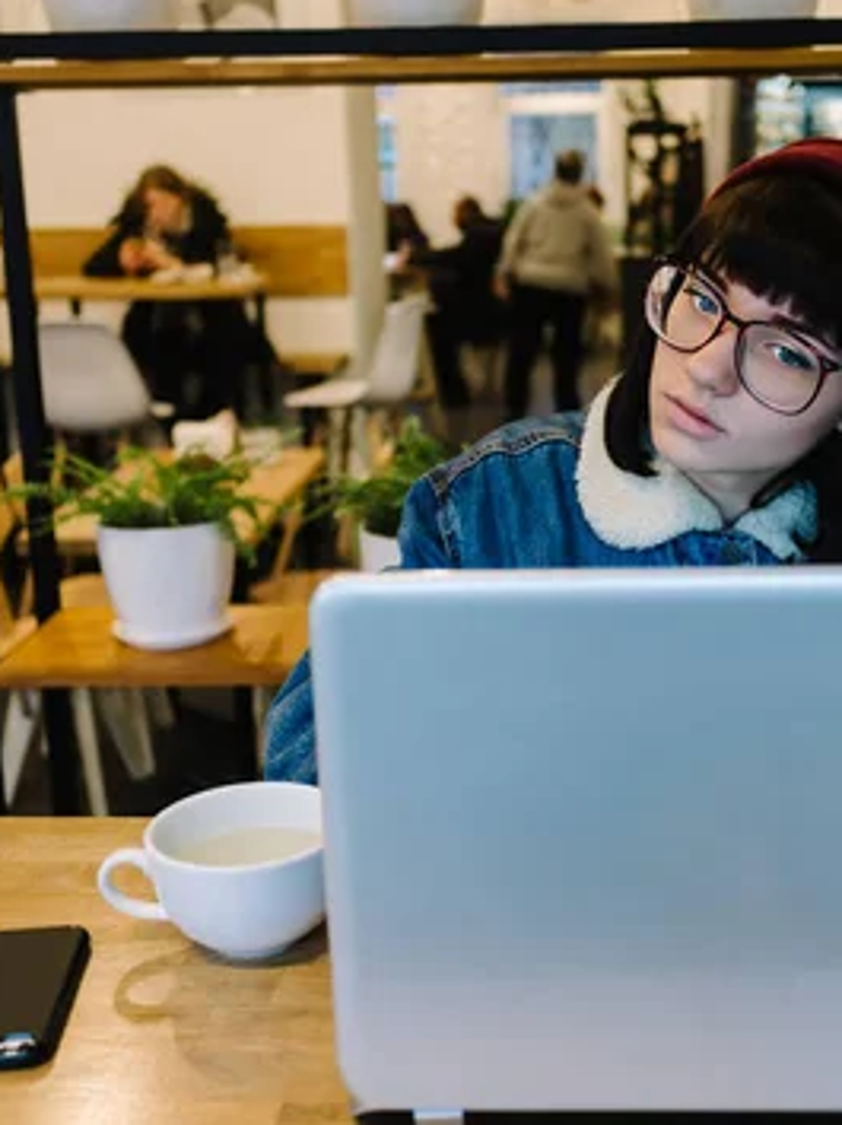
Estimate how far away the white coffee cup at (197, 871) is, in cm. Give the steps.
Opposite edges: (96, 872), (323, 871)
True size ≈ 13.8 cm
Apparent size = √((323 - 96)² + (872 - 871)²) = 227 px
Focal length ≈ 1470 px
Distance = focal length × true size / apparent size = 1470 × 13.8 / 227 = 89.4 cm
